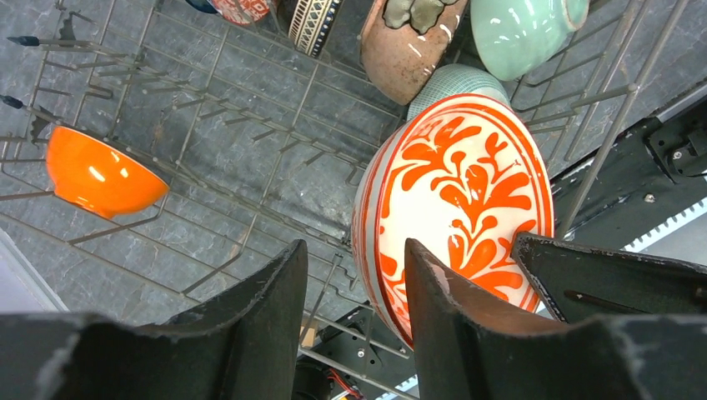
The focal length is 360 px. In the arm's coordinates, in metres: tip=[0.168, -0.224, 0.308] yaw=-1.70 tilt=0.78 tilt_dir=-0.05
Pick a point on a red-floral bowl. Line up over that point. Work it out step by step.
Red-floral bowl: at (453, 193)
Where the gripper would land: (354, 246)
Offset right in the image ~ 0.049 m
Offset up in the image ~ 0.017 m
Image right, in the arm's axes = (cos(yaw), sin(yaw)) = (cos(-1.70), sin(-1.70)) = (-0.129, -0.992)
Image up, in the arm's axes = (-sin(yaw), cos(yaw)) = (0.992, -0.129)
Move = offset right * image right + offset up * image up = 0.049 * (-0.129, -0.992) + 0.017 * (0.992, -0.129) = (0.011, -0.051) m
New position = tip + move = (0.168, -0.224) + (0.011, -0.051) = (0.179, -0.275) m
Distance to move = sqrt(0.011**2 + (-0.051)**2) = 0.052 m
Lined up before the move (within 0.02 m)? 0.052 >= 0.02, so no
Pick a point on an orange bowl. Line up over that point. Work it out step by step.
Orange bowl: at (102, 179)
Where the gripper would land: (354, 246)
Offset right in the image ~ -0.256 m
Offset up in the image ~ 0.022 m
Image right, in the arm's axes = (cos(yaw), sin(yaw)) = (cos(-1.70), sin(-1.70)) = (-0.129, -0.992)
Image up, in the arm's axes = (-sin(yaw), cos(yaw)) = (0.992, -0.129)
Move = offset right * image right + offset up * image up = -0.256 * (-0.129, -0.992) + 0.022 * (0.992, -0.129) = (0.055, 0.251) m
New position = tip + move = (0.168, -0.224) + (0.055, 0.251) = (0.223, 0.027) m
Distance to move = sqrt(0.055**2 + 0.251**2) = 0.257 m
Lined up before the move (within 0.02 m)? 0.257 >= 0.02, so no
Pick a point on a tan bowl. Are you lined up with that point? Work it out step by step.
Tan bowl: at (401, 54)
Where the gripper would land: (354, 246)
Offset right in the image ~ 0.025 m
Offset up in the image ~ 0.122 m
Image right, in the arm's axes = (cos(yaw), sin(yaw)) = (cos(-1.70), sin(-1.70)) = (-0.129, -0.992)
Image up, in the arm's axes = (-sin(yaw), cos(yaw)) = (0.992, -0.129)
Move = offset right * image right + offset up * image up = 0.025 * (-0.129, -0.992) + 0.122 * (0.992, -0.129) = (0.118, -0.041) m
New position = tip + move = (0.168, -0.224) + (0.118, -0.041) = (0.286, -0.265) m
Distance to move = sqrt(0.118**2 + (-0.041)**2) = 0.125 m
Lined up (within 0.02 m)? 0.125 >= 0.02, so no
